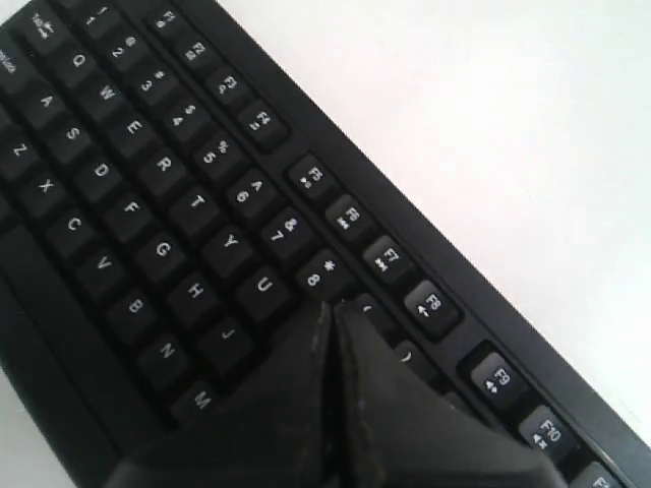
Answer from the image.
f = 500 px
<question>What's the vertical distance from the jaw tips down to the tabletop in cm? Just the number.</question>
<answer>5.6</answer>
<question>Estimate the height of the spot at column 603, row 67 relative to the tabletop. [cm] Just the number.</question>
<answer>0.0</answer>
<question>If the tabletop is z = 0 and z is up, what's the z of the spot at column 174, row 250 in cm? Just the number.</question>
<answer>1.8</answer>
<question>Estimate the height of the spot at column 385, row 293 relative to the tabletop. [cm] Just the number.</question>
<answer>2.1</answer>
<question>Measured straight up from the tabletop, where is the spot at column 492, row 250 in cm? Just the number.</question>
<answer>0.0</answer>
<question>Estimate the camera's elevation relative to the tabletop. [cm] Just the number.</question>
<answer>18.1</answer>
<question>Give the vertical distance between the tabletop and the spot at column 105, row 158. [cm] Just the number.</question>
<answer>1.7</answer>
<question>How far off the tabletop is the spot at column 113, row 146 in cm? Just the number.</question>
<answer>1.7</answer>
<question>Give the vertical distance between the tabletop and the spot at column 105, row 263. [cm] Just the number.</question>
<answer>1.7</answer>
